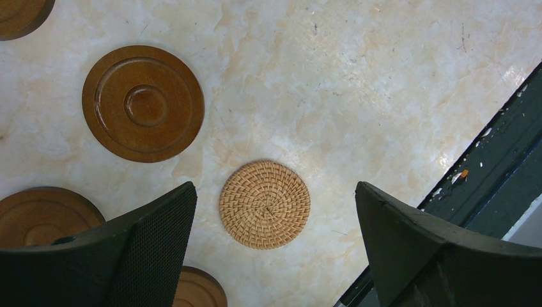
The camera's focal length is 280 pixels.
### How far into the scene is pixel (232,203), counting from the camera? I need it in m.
roughly 0.293 metres

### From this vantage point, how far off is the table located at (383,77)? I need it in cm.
roughly 30.1 centimetres

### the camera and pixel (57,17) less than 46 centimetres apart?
yes

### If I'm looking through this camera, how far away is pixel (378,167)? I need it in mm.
roughly 317 millimetres

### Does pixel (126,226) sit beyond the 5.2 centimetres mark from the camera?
yes

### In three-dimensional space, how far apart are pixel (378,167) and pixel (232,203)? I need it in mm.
roughly 169 millimetres

